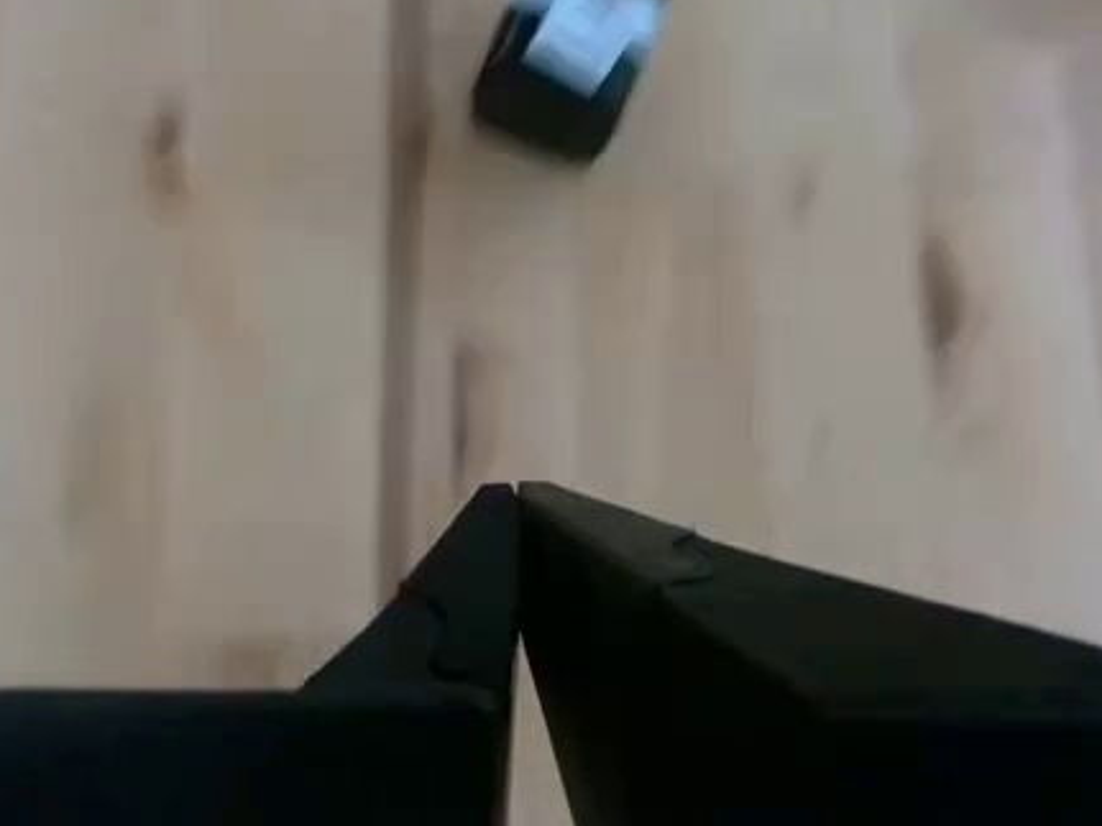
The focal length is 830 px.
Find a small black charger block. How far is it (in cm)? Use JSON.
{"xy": [576, 34], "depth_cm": 17.1}
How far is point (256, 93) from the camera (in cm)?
19.7
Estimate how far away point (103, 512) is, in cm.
17.4
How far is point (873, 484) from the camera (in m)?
0.19
